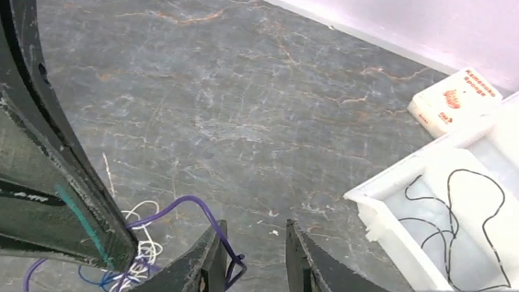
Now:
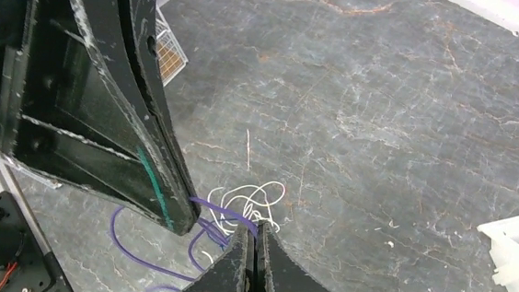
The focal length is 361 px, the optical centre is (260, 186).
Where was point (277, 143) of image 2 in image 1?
[139, 161]
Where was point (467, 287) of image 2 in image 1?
[349, 252]
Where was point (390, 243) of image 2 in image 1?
[275, 232]
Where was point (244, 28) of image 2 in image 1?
[75, 48]
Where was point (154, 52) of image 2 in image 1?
moved
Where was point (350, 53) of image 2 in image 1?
[194, 60]
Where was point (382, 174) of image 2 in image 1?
[251, 169]
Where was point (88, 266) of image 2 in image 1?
out of view
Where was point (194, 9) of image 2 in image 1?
hidden
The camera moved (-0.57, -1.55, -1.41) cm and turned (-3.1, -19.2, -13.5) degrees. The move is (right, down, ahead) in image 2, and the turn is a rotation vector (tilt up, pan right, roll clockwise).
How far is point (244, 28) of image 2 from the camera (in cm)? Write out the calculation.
Match in image 1: (75, 48)
Lens distortion: small
Without the rotation = (75, 48) rotated by (3.1, 19.2, 13.5) degrees = (242, 15)
Disparity in y = 15 - 28 = -13 px
Pixels from centre = 15 - 186 = -171 px
Depth = (focal length * move down - pixels from centre * move ahead) / disparity = (361 * (-1.55) - (-171) * (-1.41)) / (-13) = (-559.55 - 241.11) / (-13) = -800.66 / (-13) = 61.6 cm
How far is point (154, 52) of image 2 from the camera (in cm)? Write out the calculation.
Match in image 1: it moved, so can't triangulate
Depth by eye ~ 15.5 cm
